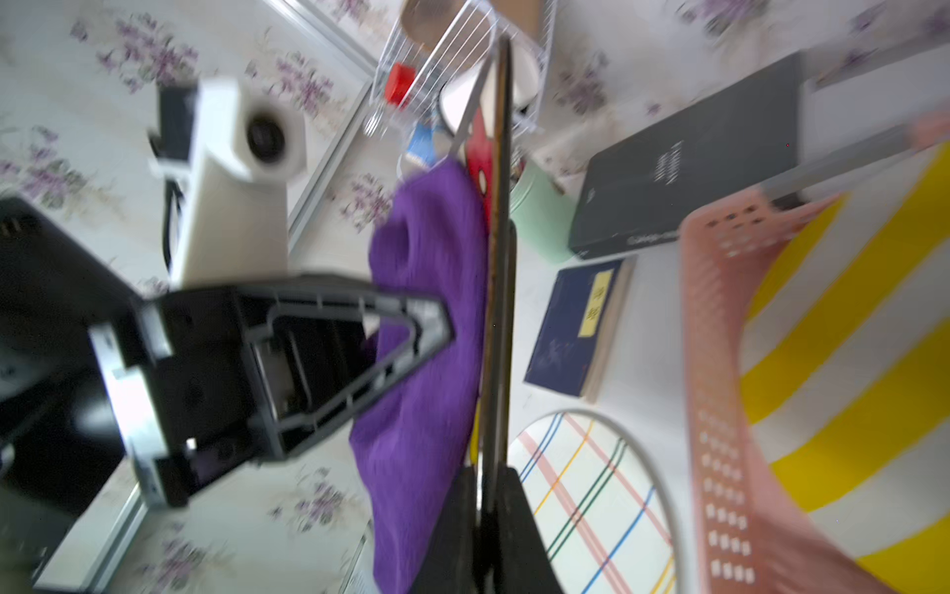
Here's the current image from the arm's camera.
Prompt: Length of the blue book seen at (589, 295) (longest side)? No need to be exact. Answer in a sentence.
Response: It comes to about 18 cm.

